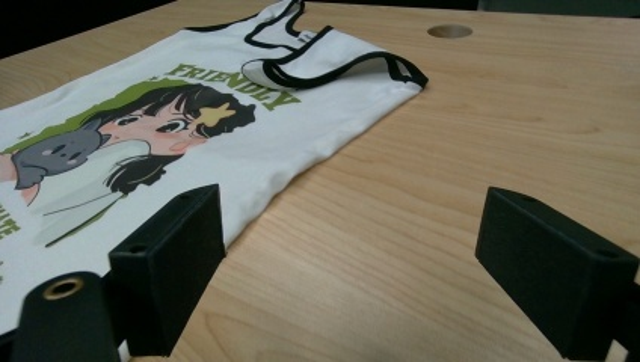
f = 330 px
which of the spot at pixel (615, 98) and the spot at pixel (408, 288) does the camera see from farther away the spot at pixel (615, 98)
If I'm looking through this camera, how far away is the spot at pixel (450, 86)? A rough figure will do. 28 cm
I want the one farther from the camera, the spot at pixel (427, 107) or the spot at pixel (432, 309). the spot at pixel (427, 107)
